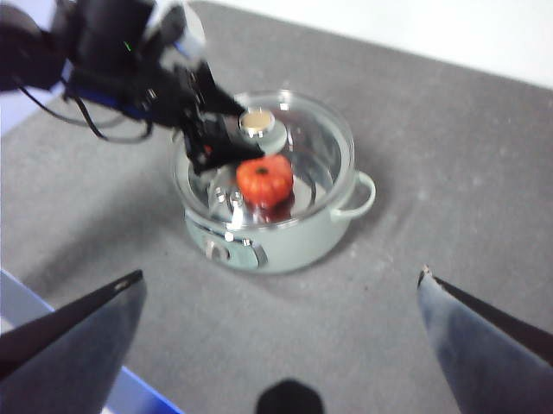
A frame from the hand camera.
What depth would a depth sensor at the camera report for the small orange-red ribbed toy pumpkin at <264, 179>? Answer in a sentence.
I'd estimate 52.3 centimeters.
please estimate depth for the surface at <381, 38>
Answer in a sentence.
I'd say 84.0 centimeters.
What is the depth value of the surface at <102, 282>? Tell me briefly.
About 57.2 centimeters from the camera.
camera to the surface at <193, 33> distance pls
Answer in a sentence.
Its depth is about 38.8 centimeters.
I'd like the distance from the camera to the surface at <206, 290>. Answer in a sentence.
Its depth is about 55.2 centimeters.
